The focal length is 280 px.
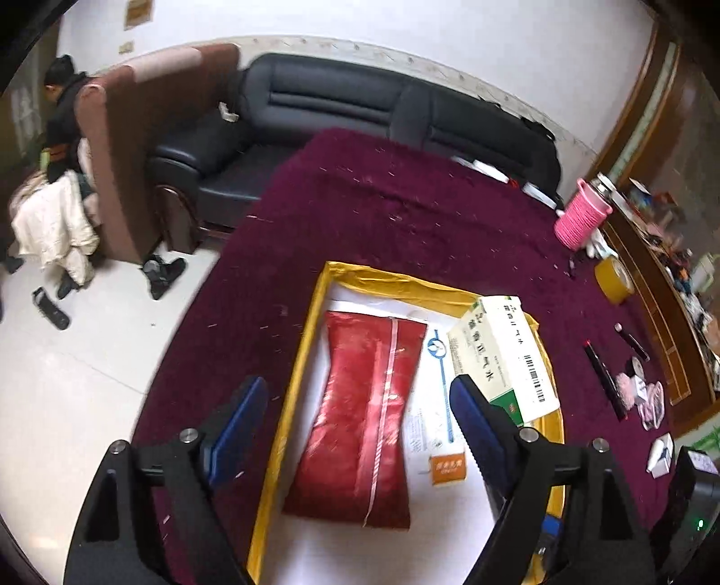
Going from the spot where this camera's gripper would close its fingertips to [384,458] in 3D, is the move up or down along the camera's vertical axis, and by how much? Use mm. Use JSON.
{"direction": "down", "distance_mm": 66}

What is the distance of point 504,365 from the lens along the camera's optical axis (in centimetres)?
17.1

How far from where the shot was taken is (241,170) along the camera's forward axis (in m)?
0.982

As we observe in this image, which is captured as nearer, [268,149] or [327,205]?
[327,205]

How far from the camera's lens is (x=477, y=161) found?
3.821 ft

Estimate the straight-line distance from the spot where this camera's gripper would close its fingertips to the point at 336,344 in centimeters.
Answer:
7.0

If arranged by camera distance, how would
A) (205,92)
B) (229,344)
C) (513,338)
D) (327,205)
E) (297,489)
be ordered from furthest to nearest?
1. (205,92)
2. (327,205)
3. (229,344)
4. (513,338)
5. (297,489)

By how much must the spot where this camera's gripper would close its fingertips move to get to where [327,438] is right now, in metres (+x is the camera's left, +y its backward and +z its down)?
(0.020, -0.029, 0.051)

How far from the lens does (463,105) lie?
1.059 metres

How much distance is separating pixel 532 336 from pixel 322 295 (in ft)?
0.550

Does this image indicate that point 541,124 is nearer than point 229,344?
No

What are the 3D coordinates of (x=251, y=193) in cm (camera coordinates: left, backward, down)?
(39.9, -91.5, -40.7)

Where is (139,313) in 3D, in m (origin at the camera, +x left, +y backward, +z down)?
(0.969, -0.934, 0.048)

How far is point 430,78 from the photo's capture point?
1106mm

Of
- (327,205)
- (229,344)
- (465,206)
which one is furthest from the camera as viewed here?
(465,206)

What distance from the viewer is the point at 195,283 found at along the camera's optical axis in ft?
3.571

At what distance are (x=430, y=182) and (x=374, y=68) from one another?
1113 mm

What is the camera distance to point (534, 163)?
117.9 centimetres

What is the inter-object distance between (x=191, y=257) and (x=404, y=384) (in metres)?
1.324

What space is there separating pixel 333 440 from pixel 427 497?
3.47 inches

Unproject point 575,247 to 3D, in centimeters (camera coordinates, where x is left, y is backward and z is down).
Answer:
(-47.3, -46.0, -12.2)

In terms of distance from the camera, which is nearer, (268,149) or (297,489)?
(297,489)

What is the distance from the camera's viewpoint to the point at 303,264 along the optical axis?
269 mm

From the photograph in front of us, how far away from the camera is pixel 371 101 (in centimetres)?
106.1

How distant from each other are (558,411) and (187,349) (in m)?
0.322

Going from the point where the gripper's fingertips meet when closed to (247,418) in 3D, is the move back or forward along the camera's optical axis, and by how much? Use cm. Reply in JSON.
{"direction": "back", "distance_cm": 4.7}

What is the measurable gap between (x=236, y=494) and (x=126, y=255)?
1412mm
